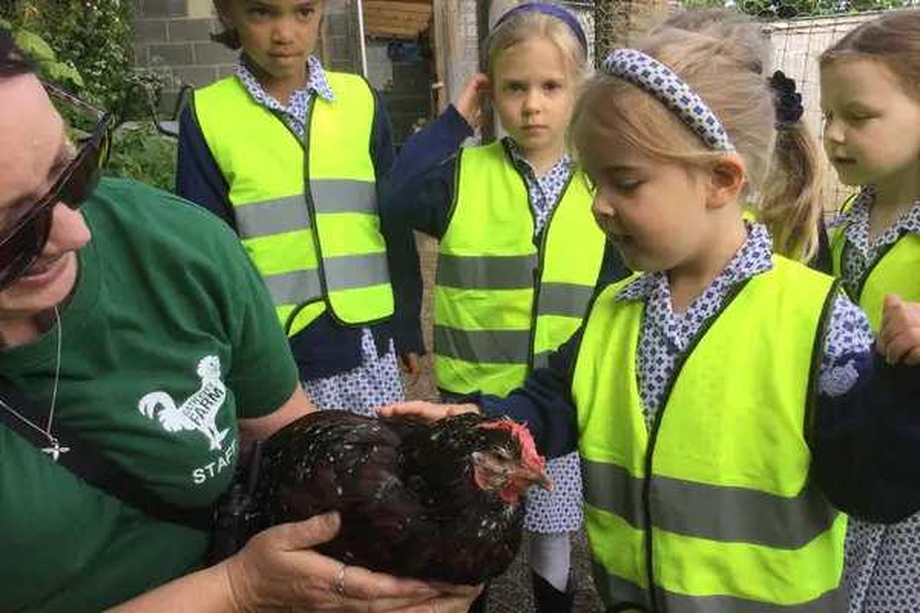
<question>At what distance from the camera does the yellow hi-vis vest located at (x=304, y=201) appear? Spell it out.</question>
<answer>One hundred fifty centimetres</answer>
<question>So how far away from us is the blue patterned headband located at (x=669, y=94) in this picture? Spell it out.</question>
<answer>One hundred four centimetres</answer>
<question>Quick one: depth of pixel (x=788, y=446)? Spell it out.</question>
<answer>One hundred one centimetres</answer>
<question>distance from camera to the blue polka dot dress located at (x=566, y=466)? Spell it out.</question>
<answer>One hundred fifty-five centimetres</answer>
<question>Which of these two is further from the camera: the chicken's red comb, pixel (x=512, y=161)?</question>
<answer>Pixel (x=512, y=161)</answer>
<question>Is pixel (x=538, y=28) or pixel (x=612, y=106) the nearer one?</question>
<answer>Pixel (x=612, y=106)</answer>
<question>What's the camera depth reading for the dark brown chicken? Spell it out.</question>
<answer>One hundred eight centimetres</answer>
